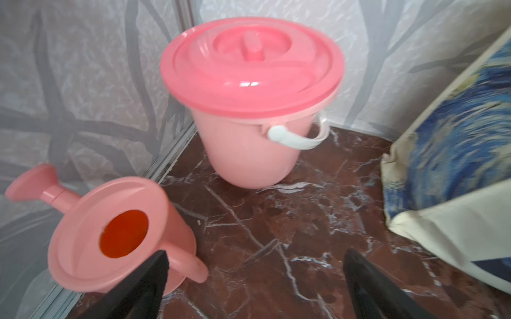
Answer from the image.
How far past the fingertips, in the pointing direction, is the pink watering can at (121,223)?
approximately 6.2 cm
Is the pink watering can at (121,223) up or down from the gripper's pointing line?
down
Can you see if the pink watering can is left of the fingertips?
yes
